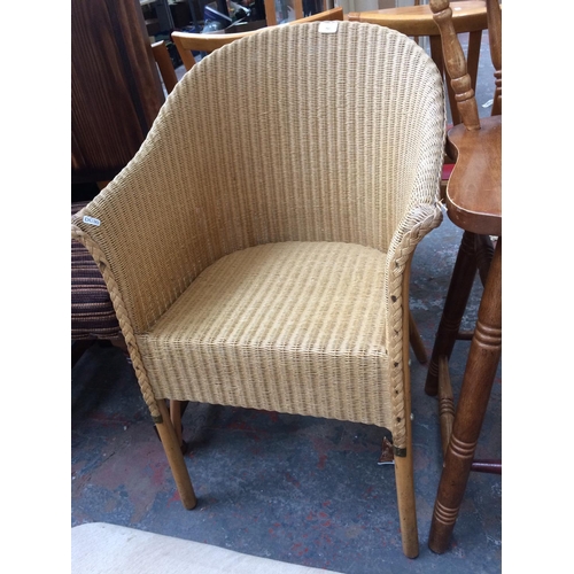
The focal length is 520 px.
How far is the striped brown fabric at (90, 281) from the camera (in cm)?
110.7
